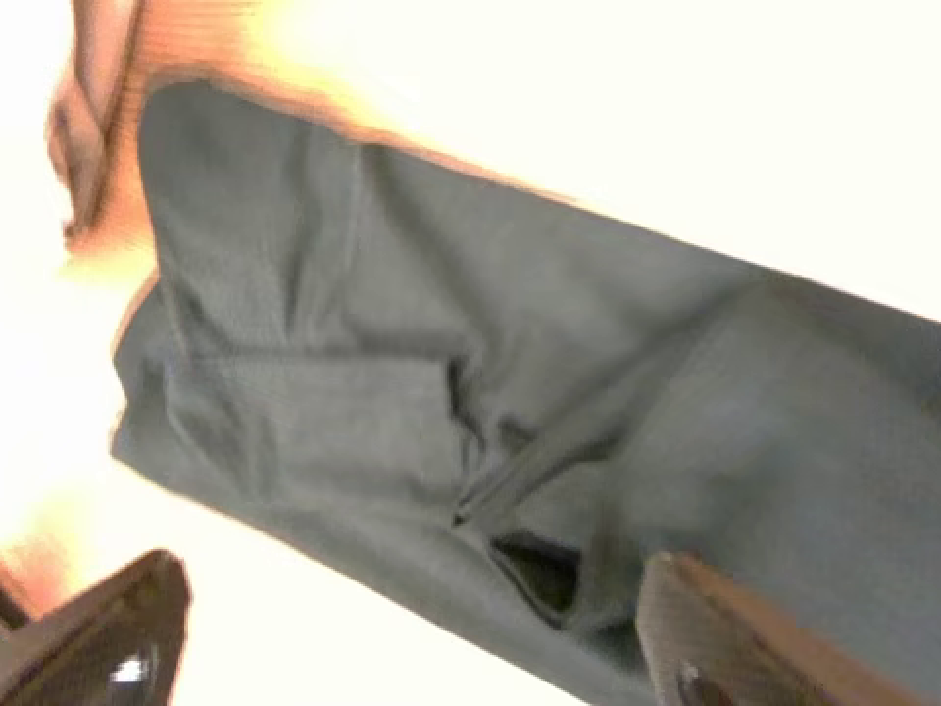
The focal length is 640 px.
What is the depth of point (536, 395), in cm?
25.2
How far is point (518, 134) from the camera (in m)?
0.262
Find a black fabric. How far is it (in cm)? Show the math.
Position in the image: (495, 393)
Edge pixels: (511, 660), (650, 233)
Size in the image = √((650 − 511)² + (660 − 233)²) = 449 px
True size ≈ 19.1 cm
Depth = focal length × true size ÷ size in the image = 640 × 19.1 ÷ 449 = 27.2 cm
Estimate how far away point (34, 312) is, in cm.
41.4
